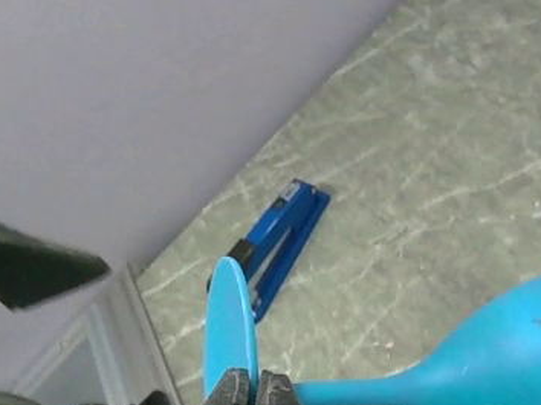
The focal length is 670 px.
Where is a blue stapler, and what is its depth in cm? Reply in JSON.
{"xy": [266, 251], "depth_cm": 63.9}
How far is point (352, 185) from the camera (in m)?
0.650
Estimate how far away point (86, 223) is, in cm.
75.5
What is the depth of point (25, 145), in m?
0.666
